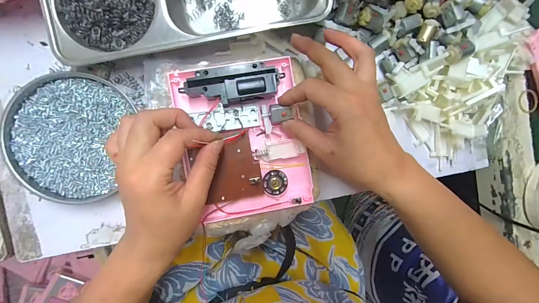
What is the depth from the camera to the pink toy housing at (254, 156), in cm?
26.4
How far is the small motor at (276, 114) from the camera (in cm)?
26.3
